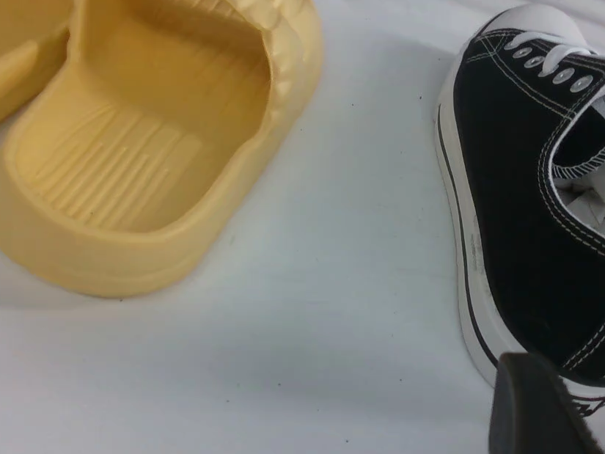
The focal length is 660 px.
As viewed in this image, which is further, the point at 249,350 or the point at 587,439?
the point at 249,350

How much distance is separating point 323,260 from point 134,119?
0.101m

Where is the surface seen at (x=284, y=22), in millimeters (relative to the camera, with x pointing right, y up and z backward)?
(-8, 92, -302)

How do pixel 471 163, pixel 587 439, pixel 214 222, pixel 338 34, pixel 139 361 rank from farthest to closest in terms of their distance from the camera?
1. pixel 338 34
2. pixel 471 163
3. pixel 214 222
4. pixel 139 361
5. pixel 587 439

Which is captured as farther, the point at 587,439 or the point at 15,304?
the point at 15,304

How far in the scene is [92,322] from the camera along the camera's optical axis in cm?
23.1

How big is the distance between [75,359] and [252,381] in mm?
58

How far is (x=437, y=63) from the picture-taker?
42.8 centimetres

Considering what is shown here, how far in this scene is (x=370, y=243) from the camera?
0.292m

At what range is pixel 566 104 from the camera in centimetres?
26.5

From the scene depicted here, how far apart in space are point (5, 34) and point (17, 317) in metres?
0.147

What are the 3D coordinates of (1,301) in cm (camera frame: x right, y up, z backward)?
(-10.0, -2.5, -22.8)

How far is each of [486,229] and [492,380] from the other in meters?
0.060

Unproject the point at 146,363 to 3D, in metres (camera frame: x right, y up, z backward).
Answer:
(-0.052, -0.046, -0.224)

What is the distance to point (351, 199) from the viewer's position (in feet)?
1.017

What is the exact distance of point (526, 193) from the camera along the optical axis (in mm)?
247

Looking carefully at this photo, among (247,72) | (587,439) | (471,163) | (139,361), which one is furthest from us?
(247,72)

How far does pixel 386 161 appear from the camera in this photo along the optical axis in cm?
33.8

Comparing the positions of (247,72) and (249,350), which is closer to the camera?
(249,350)

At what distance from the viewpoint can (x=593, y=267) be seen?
211 millimetres

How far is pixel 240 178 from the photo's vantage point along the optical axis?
26.8 centimetres

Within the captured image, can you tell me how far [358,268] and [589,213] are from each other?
0.098m

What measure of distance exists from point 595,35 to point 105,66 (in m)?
0.403
